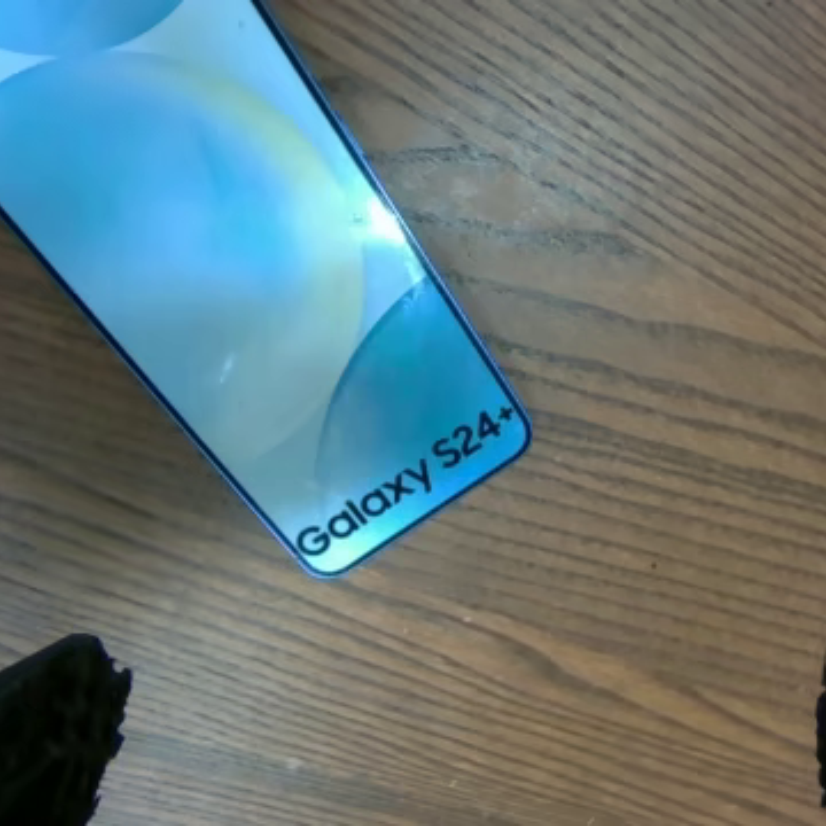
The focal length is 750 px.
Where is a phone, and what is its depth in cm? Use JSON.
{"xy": [134, 122], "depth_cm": 16.4}
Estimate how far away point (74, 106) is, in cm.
16.1
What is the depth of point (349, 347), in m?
0.190
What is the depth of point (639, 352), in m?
0.217
